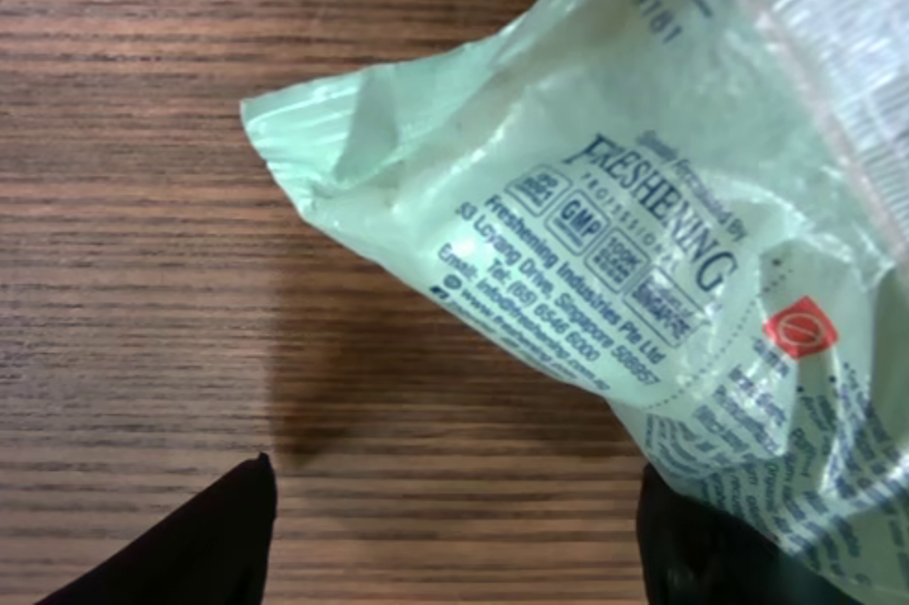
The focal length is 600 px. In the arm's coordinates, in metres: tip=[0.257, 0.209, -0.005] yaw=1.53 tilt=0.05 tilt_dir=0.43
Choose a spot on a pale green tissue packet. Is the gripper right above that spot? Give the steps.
Pale green tissue packet: at (661, 180)
Spot straight below the gripper: (454, 456)
Error right in the image: about 0.022 m
Error up in the image: about 0.054 m
Image right, in the arm's axes = (cos(yaw), sin(yaw)) = (cos(1.53), sin(1.53)) = (0.041, 0.999)
Image up, in the arm's axes = (-sin(yaw), cos(yaw)) = (-0.999, 0.041)
Move = error right * image right + error up * image up = 0.022 * (0.041, 0.999) + 0.054 * (-0.999, 0.041) = (-0.053, 0.024) m
Target = tip + move = (0.257, 0.209) + (-0.053, 0.024) = (0.204, 0.233) m
Length of the move = sqrt((-0.053)^2 + 0.024^2) = 0.058 m
Lined up (within 0.02 m)? 0.058 >= 0.02, so no
